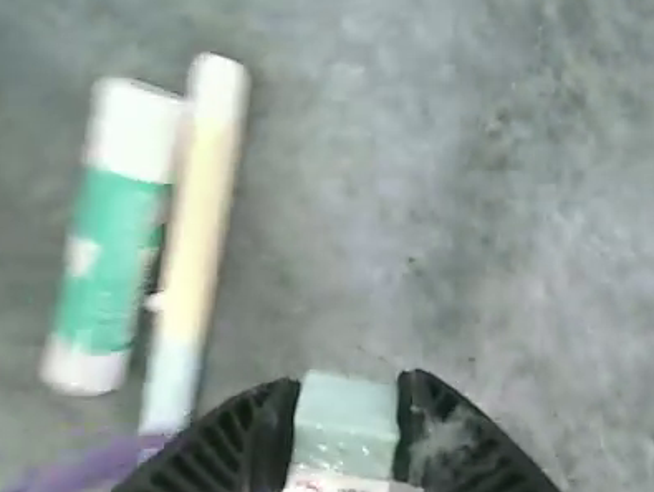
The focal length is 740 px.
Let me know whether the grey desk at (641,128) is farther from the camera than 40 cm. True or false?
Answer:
false
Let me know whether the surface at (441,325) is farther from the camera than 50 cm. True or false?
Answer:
false
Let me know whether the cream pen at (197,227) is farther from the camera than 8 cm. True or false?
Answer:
true
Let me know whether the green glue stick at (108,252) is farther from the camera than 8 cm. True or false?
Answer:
true
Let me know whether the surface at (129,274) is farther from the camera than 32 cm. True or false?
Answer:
false
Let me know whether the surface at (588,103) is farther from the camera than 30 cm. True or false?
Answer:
false
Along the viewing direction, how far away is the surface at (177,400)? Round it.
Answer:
21 cm
